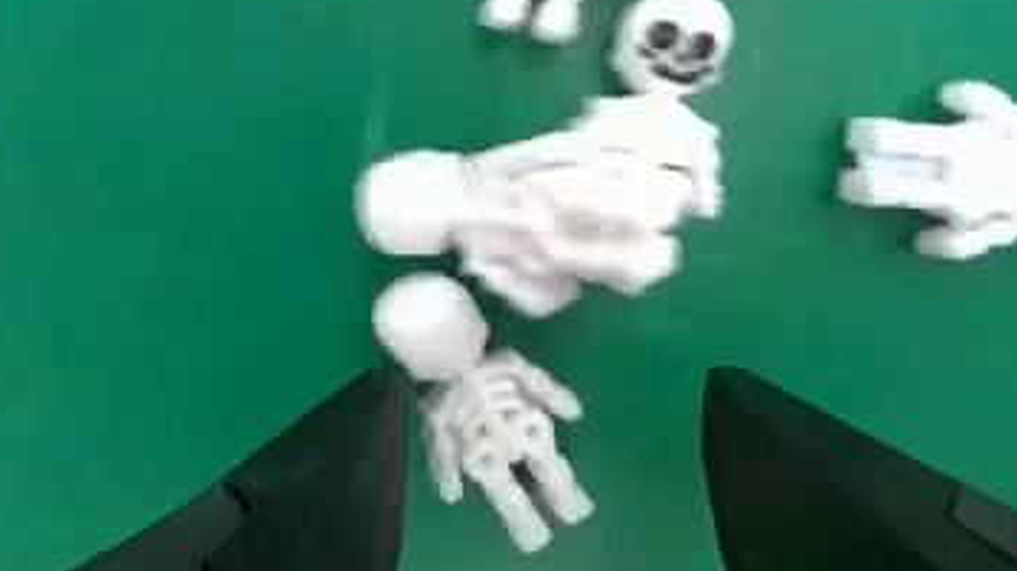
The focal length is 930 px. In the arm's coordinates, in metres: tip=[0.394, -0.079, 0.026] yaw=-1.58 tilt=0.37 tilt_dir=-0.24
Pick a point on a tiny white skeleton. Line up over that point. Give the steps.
Tiny white skeleton: pixel (1007, 175)
Where the gripper would land: (556, 404)
Error right in the picture: about 0.052 m
Error up in the picture: about 0.026 m
Picture right, in the arm's axes = (cos(yaw), sin(yaw)) = (cos(-1.58), sin(-1.58)) = (-0.009, -1.000)
Picture up, in the arm's axes = (-sin(yaw), cos(yaw)) = (1.000, -0.009)
Move = error right * picture right + error up * picture up = 0.052 * (-0.009, -1.000) + 0.026 * (1.000, -0.009) = (0.026, -0.052) m
Target = tip + move = (0.394, -0.079) + (0.026, -0.052) = (0.420, -0.131) m
Distance to move = sqrt(0.026^2 + (-0.052)^2) = 0.058 m
Lined up before the move (within 0.02 m)? 0.058 >= 0.02, so no
